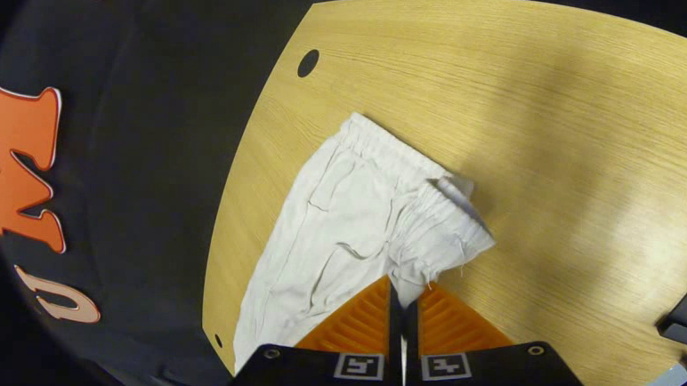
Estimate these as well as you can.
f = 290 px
### Compute the norm of the vector from the trousers located at (343,229) to the table located at (584,131).
240 millimetres

### Is the camera more than 500 millimetres away from the trousers located at (343,229)?
no

### What's farther from the viewpoint: the spot at (405,127) or the table located at (584,131)?
the spot at (405,127)

### What's the distance from my viewpoint to the spot at (589,126)?
134 millimetres

